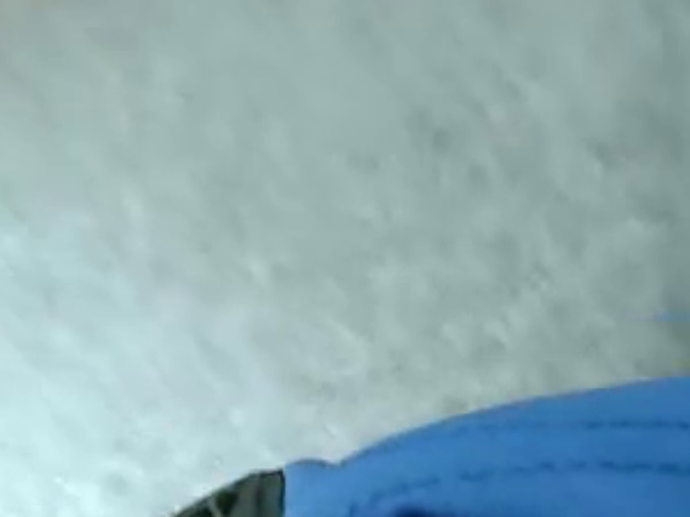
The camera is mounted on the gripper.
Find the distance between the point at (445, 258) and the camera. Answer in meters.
0.331 m.
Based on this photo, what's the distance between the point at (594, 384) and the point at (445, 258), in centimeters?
6.8 cm.
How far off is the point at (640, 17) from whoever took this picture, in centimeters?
32.6 cm.
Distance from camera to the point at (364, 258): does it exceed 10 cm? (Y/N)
Y.
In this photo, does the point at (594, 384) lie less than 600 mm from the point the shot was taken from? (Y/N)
Y.
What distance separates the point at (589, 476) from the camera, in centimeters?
11.4 cm.
